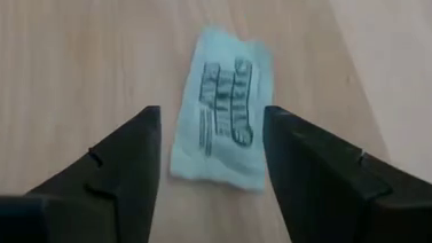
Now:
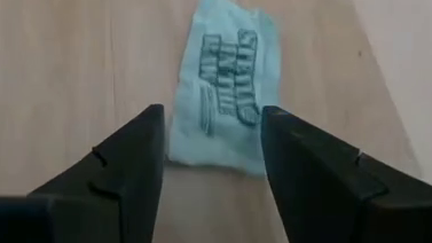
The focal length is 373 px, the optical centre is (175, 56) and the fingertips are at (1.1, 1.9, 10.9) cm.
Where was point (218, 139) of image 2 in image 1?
[215, 157]
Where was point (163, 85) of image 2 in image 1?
[168, 108]
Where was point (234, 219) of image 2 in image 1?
[228, 231]
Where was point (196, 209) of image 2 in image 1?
[194, 220]
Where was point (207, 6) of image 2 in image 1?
[208, 36]
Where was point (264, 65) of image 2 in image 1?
[258, 91]
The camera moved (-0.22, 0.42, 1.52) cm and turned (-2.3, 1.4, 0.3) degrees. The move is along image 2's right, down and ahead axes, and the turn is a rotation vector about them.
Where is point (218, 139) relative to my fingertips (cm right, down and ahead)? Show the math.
Match in image 1: (215, 157)
Lens distortion: small
With the camera's turn undone = (215, 157) rotated by (2.3, -1.4, -0.3) degrees = (206, 141)
Shift in x = 206 − 218 = -12 px
Pixels from centre = 206 − 175 = 31 px
Depth = (focal length × move right − pixels from centre × move ahead) ÷ shift = (373 × (-0.22) − 31 × 1.52) ÷ (-12) = (-82.06 − 47.12) ÷ (-12) = -129.18 ÷ (-12) = 10.8 cm
Right of the camera = (x − centre x) × depth ÷ focal length = (218 − 175) × 10.8 ÷ 373 = 1.2 cm
Down from the camera = (y − centre y) × depth ÷ focal length = (139 − 56) × 10.8 ÷ 373 = 2.4 cm
Offset = (right, down, depth) − fingertips = (1.2, 2.4, 10.8) − (1.1, 1.9, 10.9) = (0.1, 0.5, -0.1) cm
Between the fingers? yes
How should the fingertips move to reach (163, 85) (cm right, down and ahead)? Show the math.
Match in image 1: (168, 108)
Lens distortion: small
With the camera's turn undone = (168, 108) rotated by (2.3, -1.4, -0.3) degrees = (159, 93)
Shift in y = 93 − 85 = 8 px, too small to triangulate
Depth by eye ≈ 11.8 cm
Right of the camera = (x − centre x) × depth ÷ focal length = (163 − 175) × 11.8 ÷ 373 = -0.4 cm
Down from the camera = (y − centre y) × depth ÷ focal length = (85 − 56) × 11.8 ÷ 373 = 0.9 cm
Offset = (right, down, depth) − fingertips = (-0.4, 0.9, 11.8) − (1.1, 1.9, 10.9) = (-1.5, -1.0, 0.9) cm
Between the fingers? maybe
